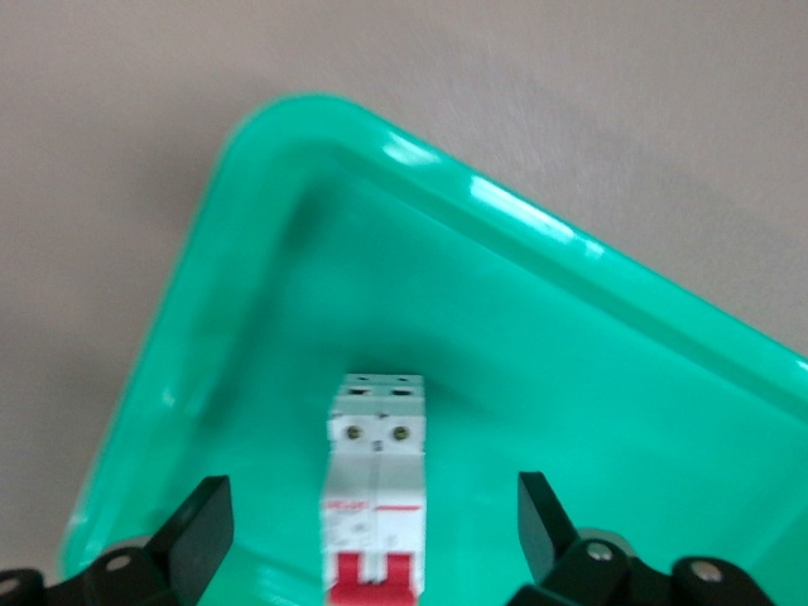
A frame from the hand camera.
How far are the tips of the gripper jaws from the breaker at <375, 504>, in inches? roughly 0.3 inches
